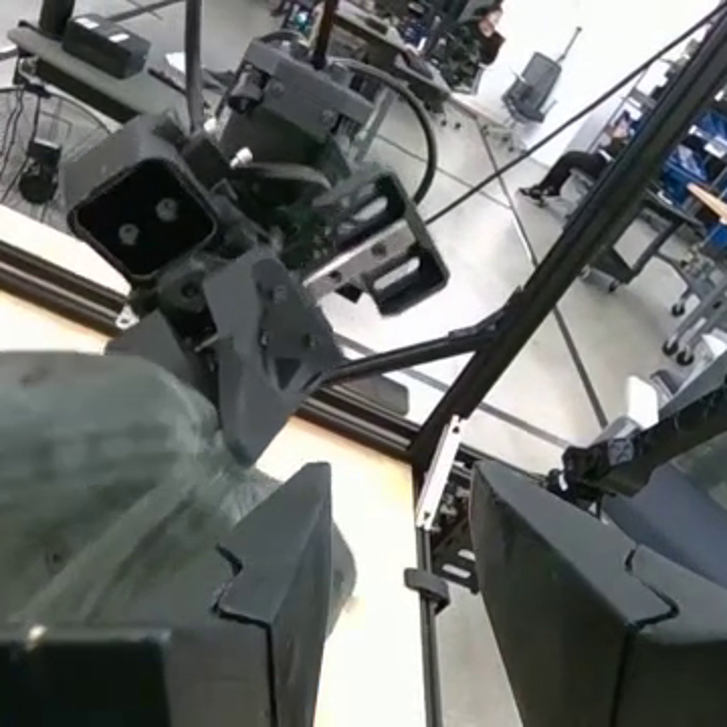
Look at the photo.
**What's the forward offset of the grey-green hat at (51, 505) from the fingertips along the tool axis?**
5.1 centimeters.

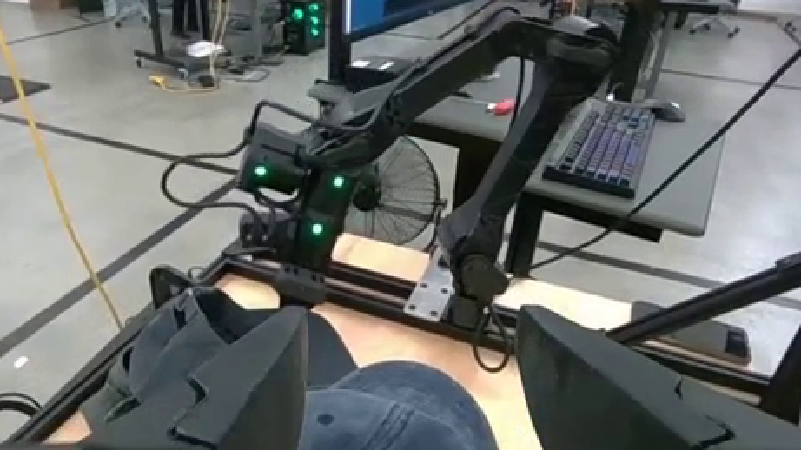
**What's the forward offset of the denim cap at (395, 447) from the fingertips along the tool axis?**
16.1 centimeters.

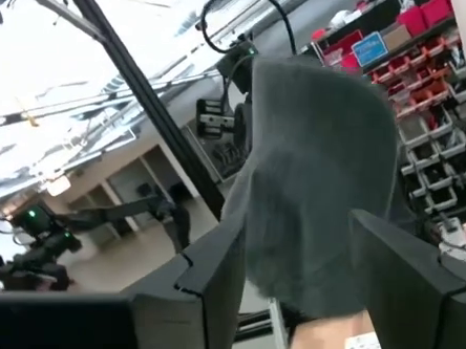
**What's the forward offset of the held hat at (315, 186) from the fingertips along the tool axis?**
3.5 centimeters.

